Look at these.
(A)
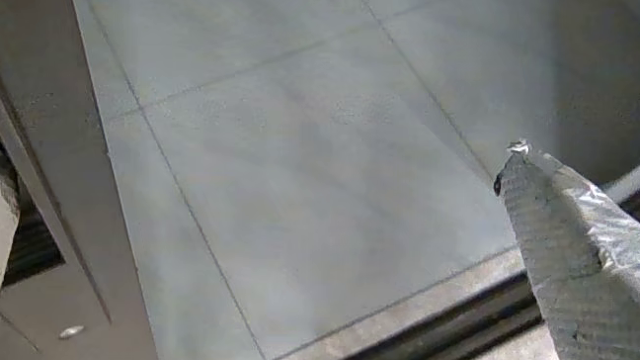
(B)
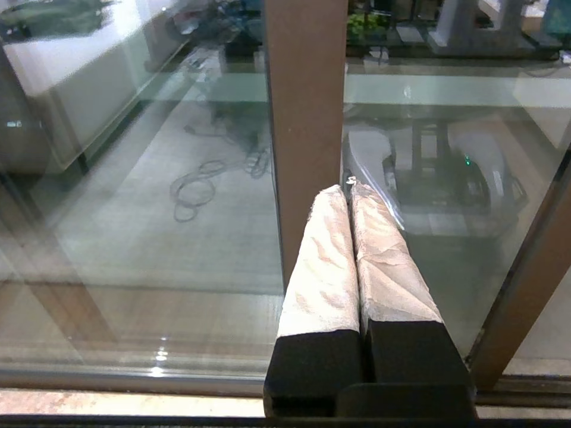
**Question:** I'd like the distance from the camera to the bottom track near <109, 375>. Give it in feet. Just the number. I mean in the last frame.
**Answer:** 3.3

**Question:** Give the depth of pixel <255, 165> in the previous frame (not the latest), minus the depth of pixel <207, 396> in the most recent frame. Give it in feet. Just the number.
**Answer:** 1.2

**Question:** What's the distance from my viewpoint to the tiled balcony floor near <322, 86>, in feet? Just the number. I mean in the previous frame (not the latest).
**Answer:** 4.9

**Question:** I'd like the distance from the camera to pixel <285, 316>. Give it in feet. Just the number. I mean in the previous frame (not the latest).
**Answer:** 4.0

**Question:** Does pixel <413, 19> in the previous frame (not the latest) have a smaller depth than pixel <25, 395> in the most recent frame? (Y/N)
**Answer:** N

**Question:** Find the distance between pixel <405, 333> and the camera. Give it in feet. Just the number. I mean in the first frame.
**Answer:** 4.2

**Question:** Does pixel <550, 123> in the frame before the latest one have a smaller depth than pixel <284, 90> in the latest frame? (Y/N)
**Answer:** N

